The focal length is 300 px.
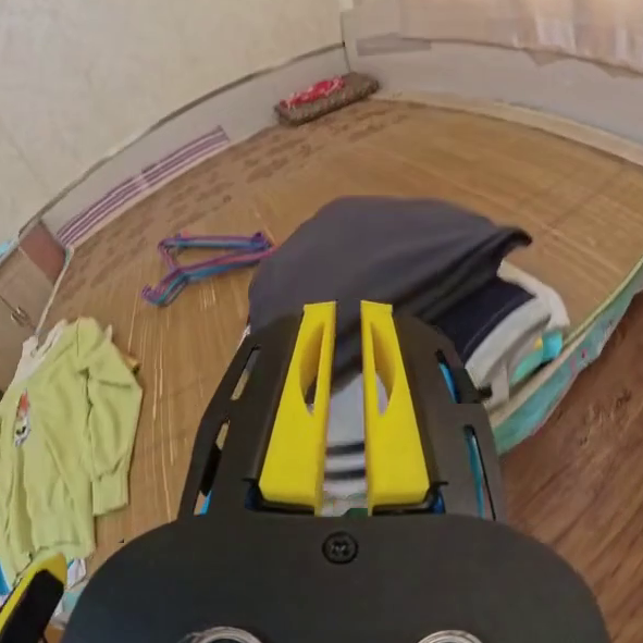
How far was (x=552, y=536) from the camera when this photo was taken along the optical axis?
539mm

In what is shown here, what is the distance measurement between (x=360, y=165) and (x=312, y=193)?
181 millimetres

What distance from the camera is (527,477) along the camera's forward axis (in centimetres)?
67.1

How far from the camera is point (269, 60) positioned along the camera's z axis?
4.717ft

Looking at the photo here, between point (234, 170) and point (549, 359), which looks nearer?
point (549, 359)

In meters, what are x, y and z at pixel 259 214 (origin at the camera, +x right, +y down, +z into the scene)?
(-0.186, -0.313, 0.857)

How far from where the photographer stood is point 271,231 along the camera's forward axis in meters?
0.764

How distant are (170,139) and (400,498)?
208.5 cm

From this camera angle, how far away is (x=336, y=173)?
0.873 metres

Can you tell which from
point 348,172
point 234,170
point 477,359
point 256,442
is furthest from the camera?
point 234,170

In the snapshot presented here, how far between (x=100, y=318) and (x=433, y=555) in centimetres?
108.3

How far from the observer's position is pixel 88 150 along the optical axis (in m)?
1.357

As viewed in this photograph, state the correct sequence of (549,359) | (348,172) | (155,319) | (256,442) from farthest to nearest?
1. (348,172)
2. (155,319)
3. (549,359)
4. (256,442)

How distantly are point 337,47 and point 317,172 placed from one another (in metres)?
1.411

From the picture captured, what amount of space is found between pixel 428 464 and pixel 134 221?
5.804ft

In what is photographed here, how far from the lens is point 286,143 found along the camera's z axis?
1302 mm

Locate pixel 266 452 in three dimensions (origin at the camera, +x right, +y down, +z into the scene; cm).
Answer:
(-1.3, 3.1, 6.8)

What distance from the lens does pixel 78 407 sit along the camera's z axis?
526 mm

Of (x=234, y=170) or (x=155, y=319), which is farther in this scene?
(x=234, y=170)

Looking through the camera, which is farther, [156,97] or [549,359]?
[156,97]

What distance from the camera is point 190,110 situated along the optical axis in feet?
4.834

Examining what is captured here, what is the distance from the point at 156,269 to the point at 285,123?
1.214m

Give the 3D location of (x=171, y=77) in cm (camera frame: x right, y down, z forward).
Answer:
(-89.9, -139.6, 130.6)
